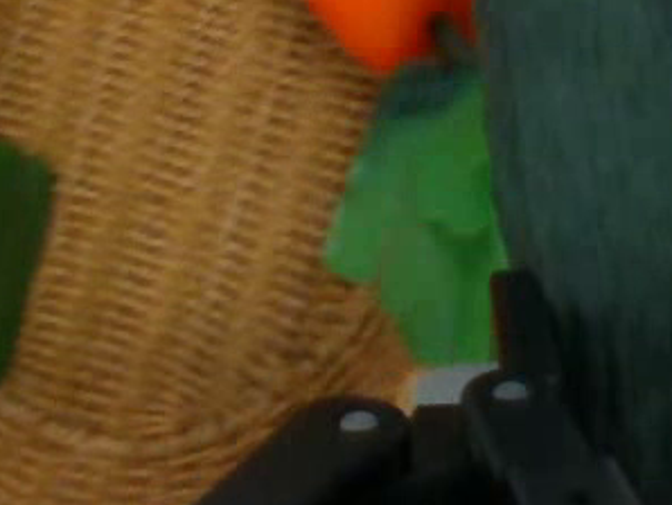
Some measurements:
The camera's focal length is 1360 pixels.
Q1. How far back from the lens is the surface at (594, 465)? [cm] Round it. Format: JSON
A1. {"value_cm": 13}

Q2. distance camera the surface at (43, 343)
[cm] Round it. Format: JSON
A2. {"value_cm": 43}

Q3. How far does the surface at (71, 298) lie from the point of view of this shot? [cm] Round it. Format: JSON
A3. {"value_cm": 43}

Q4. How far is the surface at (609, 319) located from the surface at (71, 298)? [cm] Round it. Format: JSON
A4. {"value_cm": 28}

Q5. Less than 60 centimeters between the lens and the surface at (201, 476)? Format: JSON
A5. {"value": true}

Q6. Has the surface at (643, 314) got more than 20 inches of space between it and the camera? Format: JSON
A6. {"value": false}

